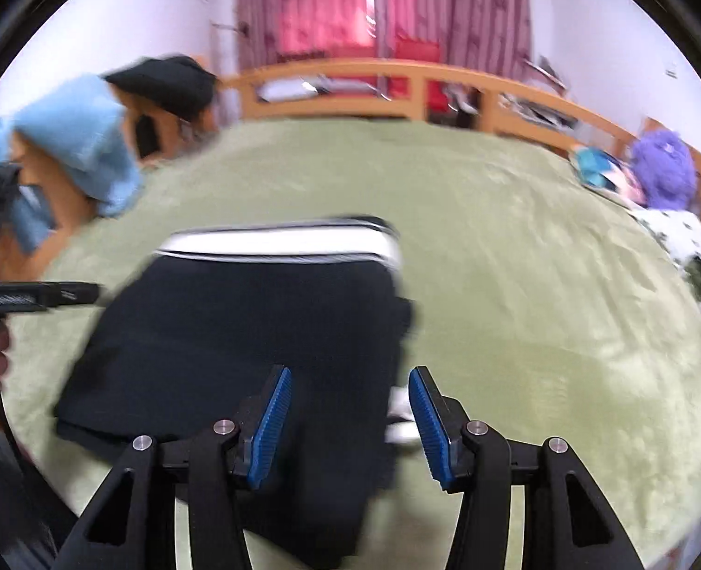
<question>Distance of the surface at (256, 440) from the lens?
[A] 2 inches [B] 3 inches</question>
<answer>B</answer>
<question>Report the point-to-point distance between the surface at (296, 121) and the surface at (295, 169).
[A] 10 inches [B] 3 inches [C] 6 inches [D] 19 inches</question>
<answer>D</answer>
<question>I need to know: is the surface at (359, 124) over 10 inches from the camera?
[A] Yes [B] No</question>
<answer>A</answer>
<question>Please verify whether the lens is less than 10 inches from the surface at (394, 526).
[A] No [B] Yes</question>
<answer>B</answer>
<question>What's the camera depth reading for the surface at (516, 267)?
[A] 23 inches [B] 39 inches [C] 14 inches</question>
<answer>C</answer>
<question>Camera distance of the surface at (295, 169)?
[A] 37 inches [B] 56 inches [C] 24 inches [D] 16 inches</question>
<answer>C</answer>
